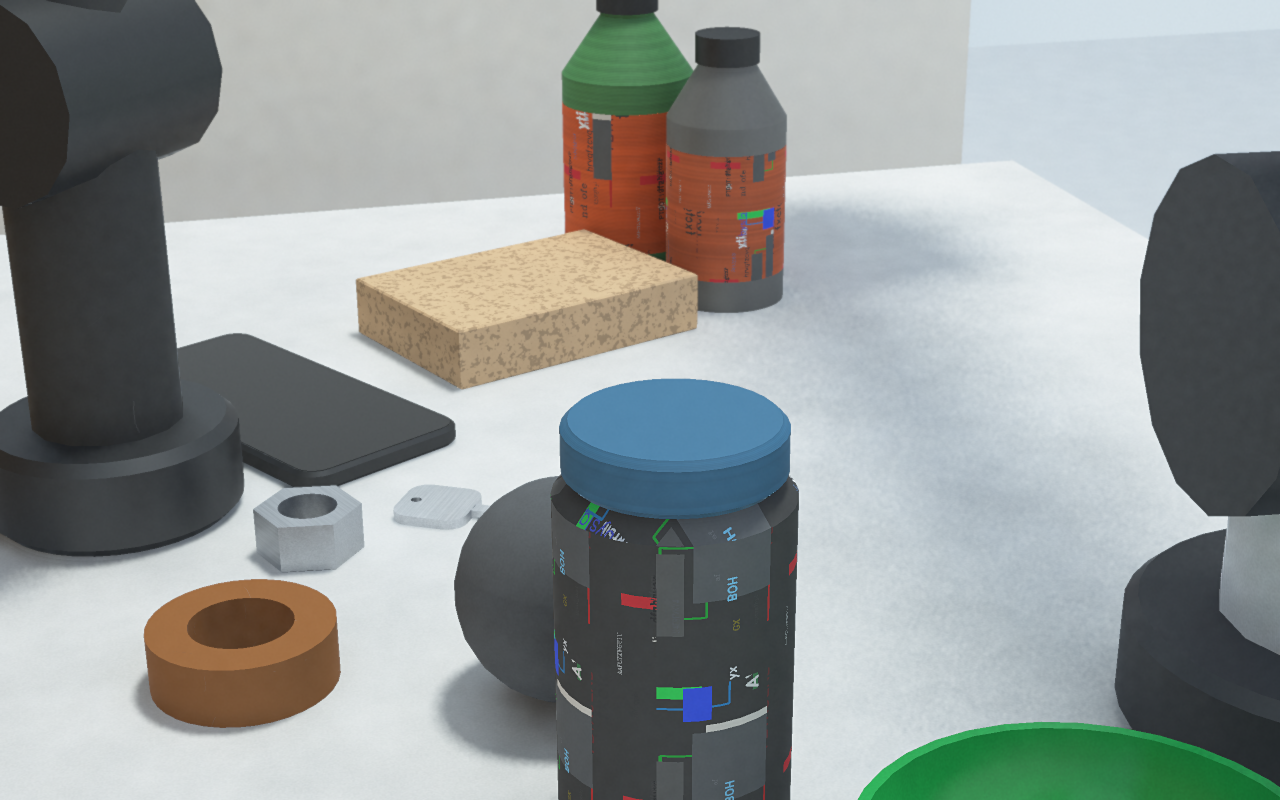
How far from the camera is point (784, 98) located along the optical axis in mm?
1199

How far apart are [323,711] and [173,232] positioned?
0.511 metres

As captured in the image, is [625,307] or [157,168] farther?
[625,307]

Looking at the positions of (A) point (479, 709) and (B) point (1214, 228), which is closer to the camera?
(B) point (1214, 228)

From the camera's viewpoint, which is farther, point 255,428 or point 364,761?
point 255,428

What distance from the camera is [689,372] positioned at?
816 millimetres

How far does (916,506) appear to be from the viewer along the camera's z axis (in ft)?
2.263

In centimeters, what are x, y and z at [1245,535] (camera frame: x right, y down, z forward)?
(16.7, 3.7, 52.3)

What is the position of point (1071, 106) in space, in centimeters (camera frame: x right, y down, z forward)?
(110.0, -74.8, 483.7)

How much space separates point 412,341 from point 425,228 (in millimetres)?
205

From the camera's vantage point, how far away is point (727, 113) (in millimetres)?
856

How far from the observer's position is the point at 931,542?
0.662 metres

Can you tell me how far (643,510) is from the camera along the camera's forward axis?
0.445 metres

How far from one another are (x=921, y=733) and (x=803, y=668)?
0.049 meters

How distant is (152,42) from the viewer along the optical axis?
2.041 feet

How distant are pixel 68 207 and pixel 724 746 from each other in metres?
0.301

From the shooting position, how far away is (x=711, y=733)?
0.465 meters

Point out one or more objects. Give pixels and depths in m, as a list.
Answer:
- bottle (620, 125): 0.898 m
